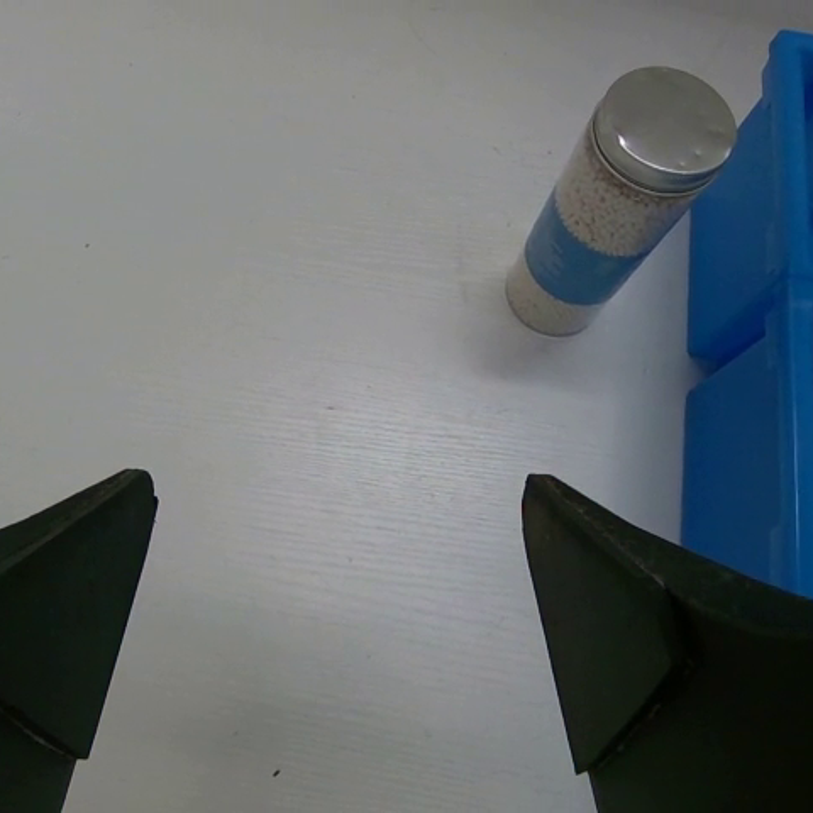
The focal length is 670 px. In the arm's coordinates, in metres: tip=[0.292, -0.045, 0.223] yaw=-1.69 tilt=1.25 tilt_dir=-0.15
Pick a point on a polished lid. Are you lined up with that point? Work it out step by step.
Polished lid: at (663, 126)
Spot straight below the gripper: (311, 589)
Error right in the picture ≈ 0.136 m
Error up in the picture ≈ 0.170 m
Picture right, in the arm's axes = (cos(yaw), sin(yaw)) = (cos(-1.69), sin(-1.69)) = (-0.119, -0.993)
Picture up, in the arm's axes = (-sin(yaw), cos(yaw)) = (0.993, -0.119)
Move = error right × picture right + error up × picture up = 0.136 × (-0.119, -0.993) + 0.170 × (0.993, -0.119) = (0.153, -0.155) m
Target = tip + move = (0.292, -0.045) + (0.153, -0.155) = (0.445, -0.200) m
Distance to move = √(0.153² + (-0.155)²) = 0.218 m
Lined up (within 0.02 m)? 0.218 ≥ 0.02, so no
